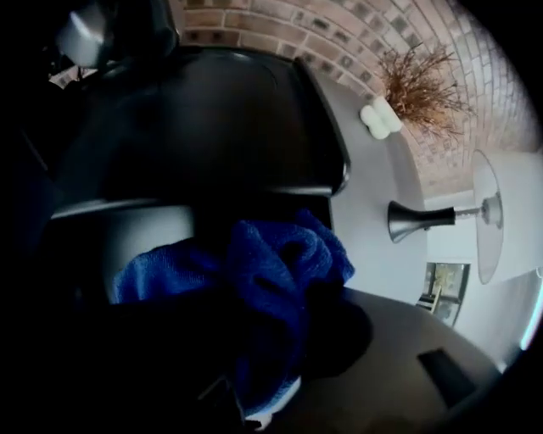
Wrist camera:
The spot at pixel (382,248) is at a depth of 20 cm.
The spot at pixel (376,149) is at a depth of 24 cm.
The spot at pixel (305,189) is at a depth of 7 cm.
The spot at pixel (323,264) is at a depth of 9 cm.
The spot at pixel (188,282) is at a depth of 8 cm.
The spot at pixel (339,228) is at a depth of 17 cm.
